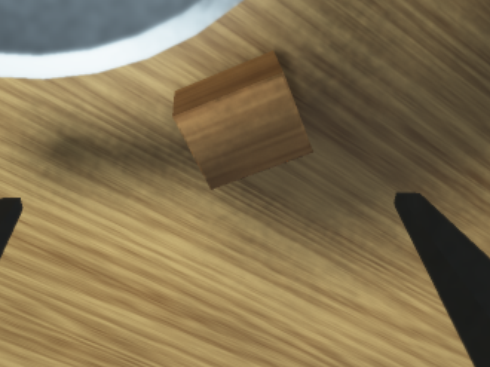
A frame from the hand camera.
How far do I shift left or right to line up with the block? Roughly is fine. 1 cm to the right to line up with the block.
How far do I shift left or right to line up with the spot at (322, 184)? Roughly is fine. 5 cm to the right to line up with the spot at (322, 184).
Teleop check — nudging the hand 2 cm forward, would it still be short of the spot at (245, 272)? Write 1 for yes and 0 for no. 1
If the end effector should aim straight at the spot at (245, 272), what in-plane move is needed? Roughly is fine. Correction is 2 cm to the right and 7 cm down.
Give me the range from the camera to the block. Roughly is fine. About 15 cm from the camera.
